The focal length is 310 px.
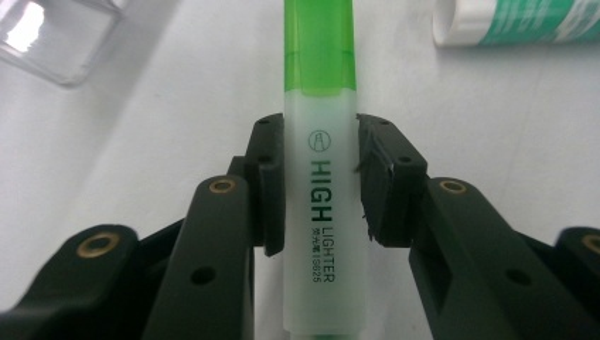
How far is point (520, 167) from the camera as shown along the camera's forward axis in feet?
0.407

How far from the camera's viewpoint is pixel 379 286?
0.385 feet

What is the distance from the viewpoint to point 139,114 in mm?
137

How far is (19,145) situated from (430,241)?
17.2 centimetres

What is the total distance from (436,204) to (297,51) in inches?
2.19

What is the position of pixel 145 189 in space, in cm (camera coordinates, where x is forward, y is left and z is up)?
(13.0, 6.6, -0.8)

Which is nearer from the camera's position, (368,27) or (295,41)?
(295,41)

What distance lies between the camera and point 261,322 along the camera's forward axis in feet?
0.384

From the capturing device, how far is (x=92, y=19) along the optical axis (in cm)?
14.7

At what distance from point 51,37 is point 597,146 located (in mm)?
247

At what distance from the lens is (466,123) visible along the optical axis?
12.9 centimetres

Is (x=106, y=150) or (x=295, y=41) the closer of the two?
(x=295, y=41)

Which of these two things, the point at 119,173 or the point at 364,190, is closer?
the point at 364,190

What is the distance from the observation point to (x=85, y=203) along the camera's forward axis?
130 millimetres

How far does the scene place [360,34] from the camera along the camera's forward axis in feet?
0.457

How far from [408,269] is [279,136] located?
0.240 feet

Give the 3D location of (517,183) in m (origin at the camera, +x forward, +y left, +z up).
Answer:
(0.123, -0.088, -0.005)

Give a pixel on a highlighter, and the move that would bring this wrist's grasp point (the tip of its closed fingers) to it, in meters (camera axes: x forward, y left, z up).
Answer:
(319, 176), offset (-0.022, -0.001, -0.006)
